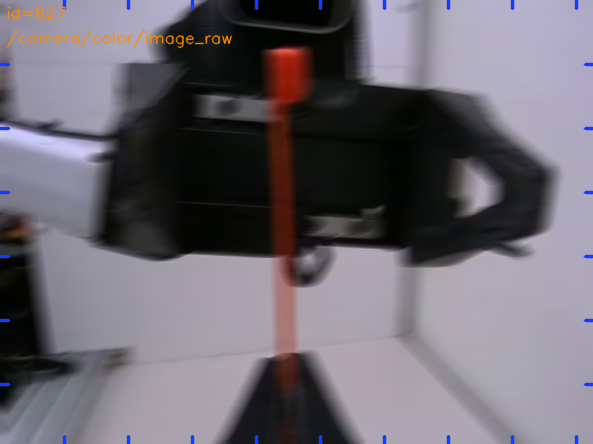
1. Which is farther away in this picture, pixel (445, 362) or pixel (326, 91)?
pixel (445, 362)
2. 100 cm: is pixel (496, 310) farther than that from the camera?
no
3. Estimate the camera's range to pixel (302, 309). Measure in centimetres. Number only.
89.7
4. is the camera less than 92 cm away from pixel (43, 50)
yes
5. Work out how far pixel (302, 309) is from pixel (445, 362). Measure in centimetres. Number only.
31.1
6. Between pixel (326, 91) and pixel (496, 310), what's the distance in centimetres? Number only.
64.3
